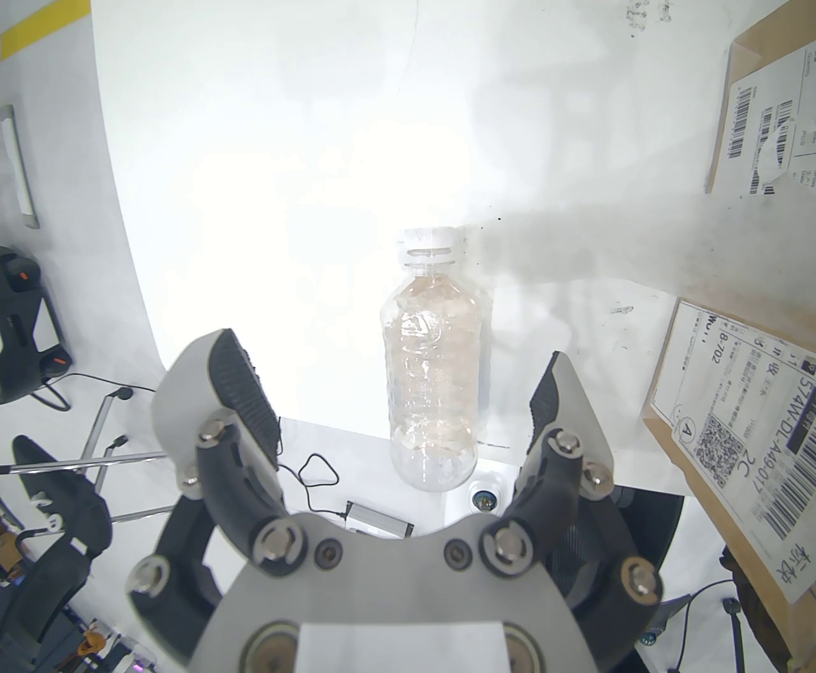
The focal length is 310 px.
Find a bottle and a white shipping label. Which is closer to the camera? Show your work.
Bottle: at (431, 318), depth ≈ 19.1 cm
White shipping label: at (709, 407), depth ≈ 16.0 cm
Depths: 16.0 < 19.1
Closer: white shipping label
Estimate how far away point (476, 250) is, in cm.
20.9
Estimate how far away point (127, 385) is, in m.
1.388
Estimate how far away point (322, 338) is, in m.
0.268
